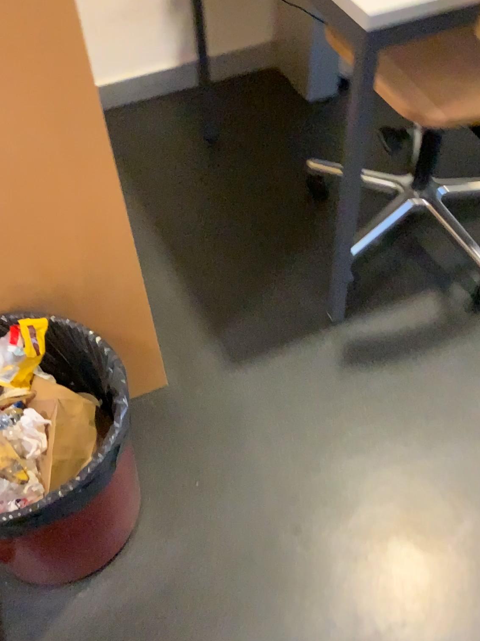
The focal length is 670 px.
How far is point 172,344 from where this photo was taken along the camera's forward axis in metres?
1.54

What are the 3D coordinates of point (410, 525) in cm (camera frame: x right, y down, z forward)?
(32, 39, 125)

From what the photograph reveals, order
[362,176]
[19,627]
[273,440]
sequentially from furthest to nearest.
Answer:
1. [362,176]
2. [273,440]
3. [19,627]

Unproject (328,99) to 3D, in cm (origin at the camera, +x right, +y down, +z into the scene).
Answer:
(27, -68, 208)

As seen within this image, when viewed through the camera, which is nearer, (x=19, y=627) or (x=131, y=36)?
(x=19, y=627)

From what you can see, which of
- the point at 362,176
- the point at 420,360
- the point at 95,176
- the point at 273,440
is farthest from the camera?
the point at 362,176

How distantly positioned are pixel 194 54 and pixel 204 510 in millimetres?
1394

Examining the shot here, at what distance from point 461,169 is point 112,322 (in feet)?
3.55

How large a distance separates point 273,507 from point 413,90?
0.86 metres

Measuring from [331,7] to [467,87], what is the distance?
417mm

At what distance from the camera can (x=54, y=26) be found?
0.83 meters

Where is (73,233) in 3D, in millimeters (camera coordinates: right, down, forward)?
(-261, -137, 1073)

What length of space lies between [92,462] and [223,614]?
1.25ft

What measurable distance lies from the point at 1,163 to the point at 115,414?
0.40 m

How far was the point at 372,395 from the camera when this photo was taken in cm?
143

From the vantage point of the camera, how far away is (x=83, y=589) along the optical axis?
1.21 meters

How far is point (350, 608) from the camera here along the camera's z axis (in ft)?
3.82

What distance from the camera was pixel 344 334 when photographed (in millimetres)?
1533

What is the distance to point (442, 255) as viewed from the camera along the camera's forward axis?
1.68 m

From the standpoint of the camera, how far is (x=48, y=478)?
102 cm

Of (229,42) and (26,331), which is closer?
(26,331)

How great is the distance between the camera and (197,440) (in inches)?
54.6
